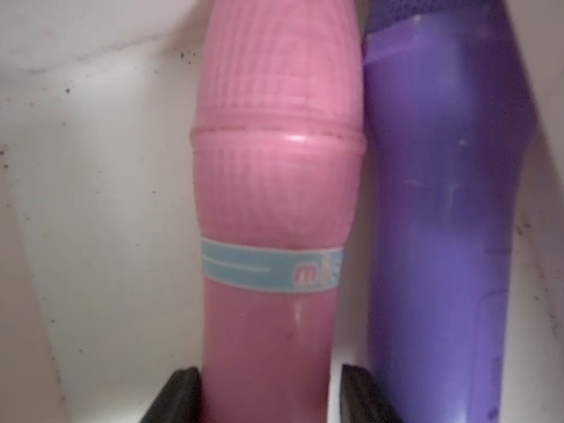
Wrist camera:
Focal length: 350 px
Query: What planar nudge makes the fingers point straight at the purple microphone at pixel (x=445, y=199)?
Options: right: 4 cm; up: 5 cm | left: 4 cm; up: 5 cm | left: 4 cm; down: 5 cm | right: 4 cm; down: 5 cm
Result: right: 4 cm; up: 5 cm
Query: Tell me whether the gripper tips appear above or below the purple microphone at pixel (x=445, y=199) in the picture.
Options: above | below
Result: below
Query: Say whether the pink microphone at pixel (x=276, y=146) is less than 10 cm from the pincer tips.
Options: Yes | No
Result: Yes
